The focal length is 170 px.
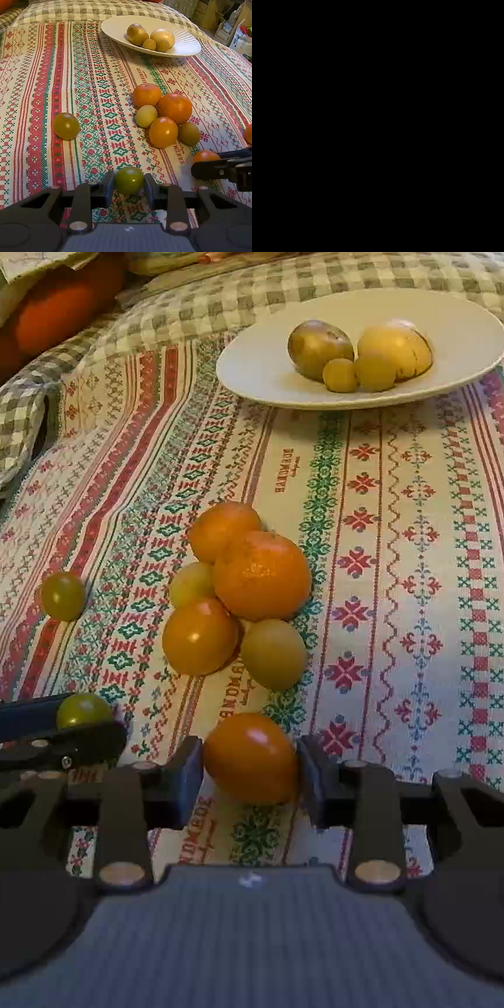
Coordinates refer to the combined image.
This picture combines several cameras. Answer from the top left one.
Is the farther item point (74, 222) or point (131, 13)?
point (131, 13)

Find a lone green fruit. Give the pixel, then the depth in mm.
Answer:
(66, 126), 162 mm

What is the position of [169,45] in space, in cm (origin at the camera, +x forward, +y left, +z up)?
(28.5, -7.9, 15.1)

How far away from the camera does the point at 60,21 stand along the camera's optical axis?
301 millimetres

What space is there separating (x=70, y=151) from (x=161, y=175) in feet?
0.309

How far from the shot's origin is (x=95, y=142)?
0.573ft

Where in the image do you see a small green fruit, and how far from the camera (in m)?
[128, 179], 0.127 m

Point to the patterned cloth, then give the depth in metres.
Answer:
(31,109), 0.191 metres

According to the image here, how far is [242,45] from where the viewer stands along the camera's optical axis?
124.9cm

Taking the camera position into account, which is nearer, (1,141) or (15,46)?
(1,141)

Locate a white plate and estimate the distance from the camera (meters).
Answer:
[189, 47], 0.295 meters

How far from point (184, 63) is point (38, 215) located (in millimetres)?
341

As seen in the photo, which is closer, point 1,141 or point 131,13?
point 1,141

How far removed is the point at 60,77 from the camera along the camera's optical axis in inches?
9.22

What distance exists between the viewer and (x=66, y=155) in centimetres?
16.1

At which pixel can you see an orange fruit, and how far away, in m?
(205,156), 0.148 m

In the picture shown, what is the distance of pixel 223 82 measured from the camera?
30.2 cm

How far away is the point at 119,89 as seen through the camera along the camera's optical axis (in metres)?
0.230

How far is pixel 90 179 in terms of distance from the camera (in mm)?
150

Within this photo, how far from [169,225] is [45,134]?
0.158 metres

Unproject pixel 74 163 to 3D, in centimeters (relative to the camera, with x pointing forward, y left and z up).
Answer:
(15.7, 5.1, -3.6)
